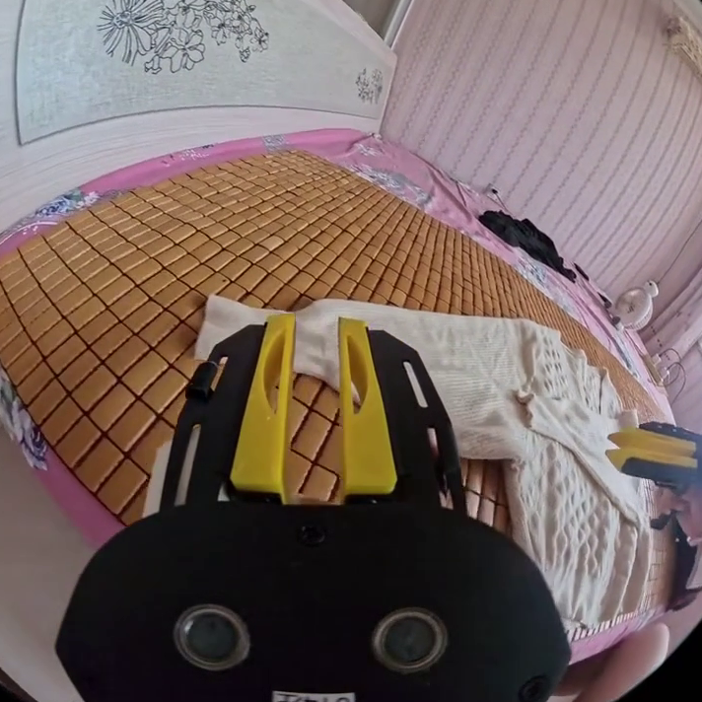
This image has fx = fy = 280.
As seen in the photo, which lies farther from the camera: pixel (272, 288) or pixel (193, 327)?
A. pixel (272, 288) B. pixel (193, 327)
A
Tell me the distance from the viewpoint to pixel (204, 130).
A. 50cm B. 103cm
A
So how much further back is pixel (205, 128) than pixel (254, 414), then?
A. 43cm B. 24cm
A
